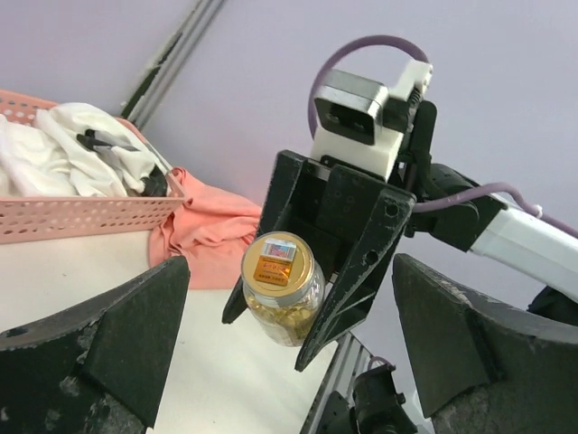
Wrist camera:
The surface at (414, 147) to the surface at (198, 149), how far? 661mm.
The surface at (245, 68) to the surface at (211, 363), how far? 616mm.
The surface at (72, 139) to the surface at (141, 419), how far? 500mm.
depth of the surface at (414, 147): 300mm.
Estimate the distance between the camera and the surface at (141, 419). 102mm.
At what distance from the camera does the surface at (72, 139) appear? 490mm.
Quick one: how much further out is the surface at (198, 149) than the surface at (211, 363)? 374mm.
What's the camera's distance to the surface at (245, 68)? 790mm.
